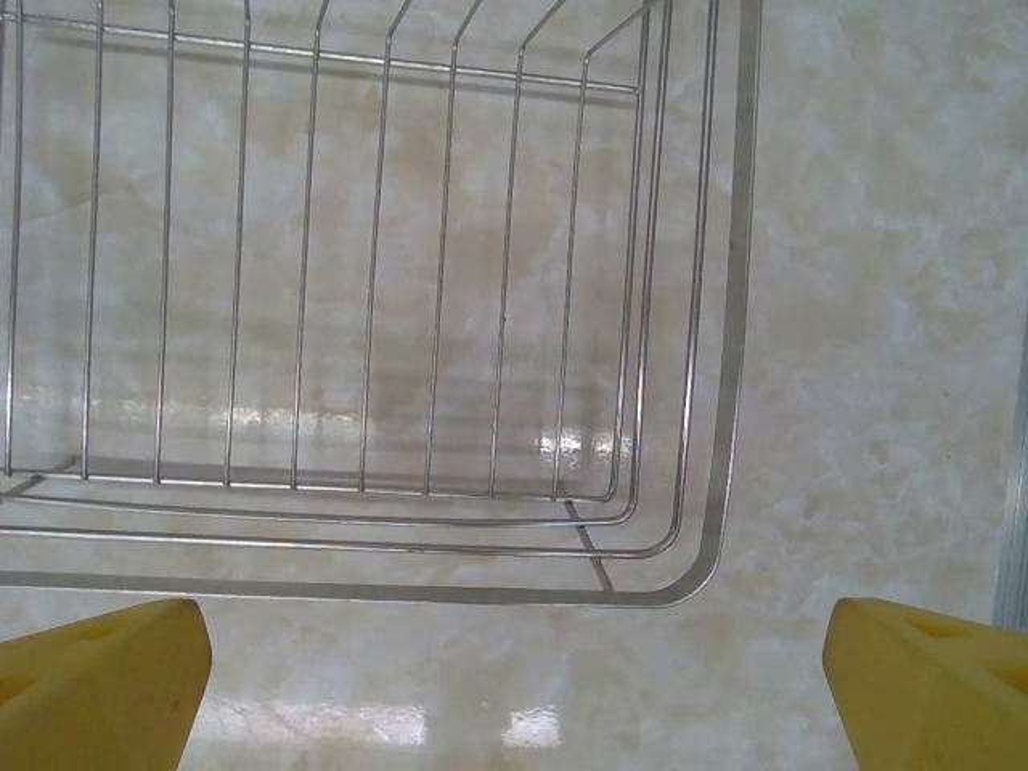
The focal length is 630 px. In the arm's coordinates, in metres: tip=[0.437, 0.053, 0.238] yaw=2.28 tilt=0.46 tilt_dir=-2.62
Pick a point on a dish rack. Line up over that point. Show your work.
Dish rack: at (358, 317)
Spot straight below the gripper: (474, 461)
Offset right in the picture: about -0.056 m
Offset up in the picture: about 0.072 m
Picture right, in the arm's axes = (cos(yaw), sin(yaw)) = (cos(2.28), sin(2.28)) = (-0.651, 0.759)
Picture up, in the arm's axes = (-sin(yaw), cos(yaw)) = (-0.759, -0.651)
Move = offset right * picture right + offset up * picture up = -0.056 * (-0.651, 0.759) + 0.072 * (-0.759, -0.651) = (-0.018, -0.089) m
New position = tip + move = (0.437, 0.053) + (-0.018, -0.089) = (0.419, -0.036) m
Distance to move = sqrt((-0.018)^2 + (-0.089)^2) = 0.091 m
Lined up to begin with (within 0.02 m)? 0.091 >= 0.02, so no
